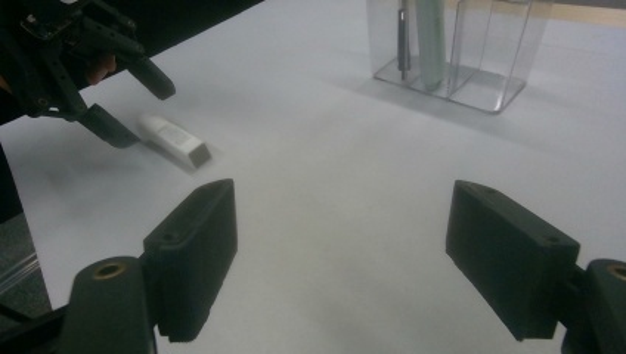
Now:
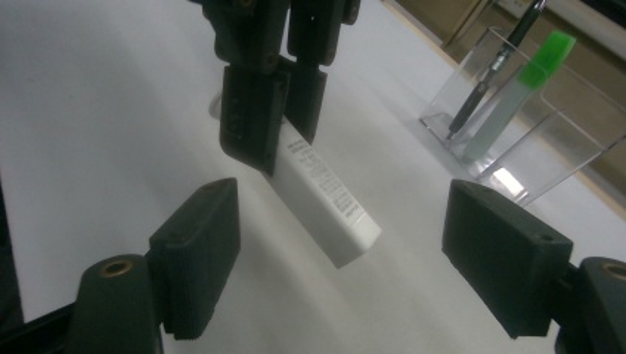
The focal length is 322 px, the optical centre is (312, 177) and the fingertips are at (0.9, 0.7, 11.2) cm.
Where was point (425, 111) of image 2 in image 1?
[373, 63]
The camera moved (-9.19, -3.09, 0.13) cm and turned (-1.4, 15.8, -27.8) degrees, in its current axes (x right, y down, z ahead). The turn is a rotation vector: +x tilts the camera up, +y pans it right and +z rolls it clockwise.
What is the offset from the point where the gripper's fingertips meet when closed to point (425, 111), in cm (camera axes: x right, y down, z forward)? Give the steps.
Match in image 1: (373, 63)
Lens distortion: small
Without the rotation = (373, 63) rotated by (1.4, -15.8, 27.8) degrees = (334, 78)
Parallax in x = 334 − 425 = -91 px
Pixels from centre = 334 − 312 = 22 px
Depth = (focal length × move right − pixels from centre × move ahead) / parallax = (322 × (-9.19) − 22 × 0.13) / (-91) = (-2959.18 − 2.86) / (-91) = -2962.04 / (-91) = 32.5 cm
Right of the camera = (x − centre x) × depth / focal length = (425 − 312) × 32.5 / 322 = 11.4 cm
Down from the camera = (y − centre y) × depth / focal length = (111 − 177) × 32.5 / 322 = -6.7 cm
From the fingertips = (right, down, depth) − fingertips = (11.4, -6.7, 32.5) − (0.9, 0.7, 11.2) = (10.5, -7.4, 21.3) cm
If I closed now, would that point be between the fingertips? no
